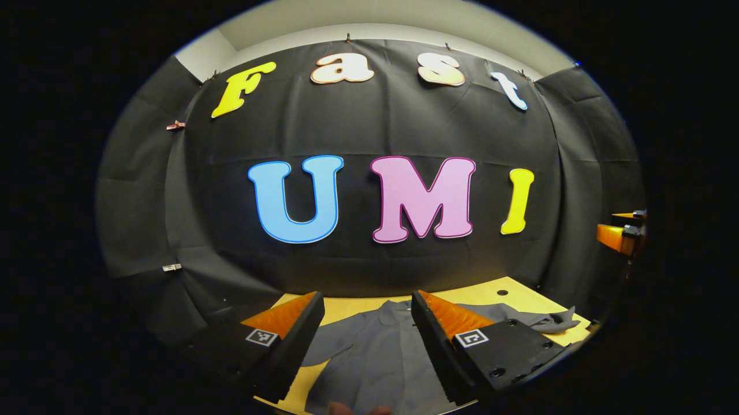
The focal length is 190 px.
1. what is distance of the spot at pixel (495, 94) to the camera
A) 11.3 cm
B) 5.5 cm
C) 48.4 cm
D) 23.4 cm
C)
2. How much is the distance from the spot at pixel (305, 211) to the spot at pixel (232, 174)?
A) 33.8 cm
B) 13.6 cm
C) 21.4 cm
A)
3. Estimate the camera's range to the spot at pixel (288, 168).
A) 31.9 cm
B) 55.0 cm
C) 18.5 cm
B)
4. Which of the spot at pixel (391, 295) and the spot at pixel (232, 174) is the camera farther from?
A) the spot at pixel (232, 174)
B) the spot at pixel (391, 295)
B)
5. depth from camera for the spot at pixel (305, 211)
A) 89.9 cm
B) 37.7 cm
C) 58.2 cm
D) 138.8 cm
C)
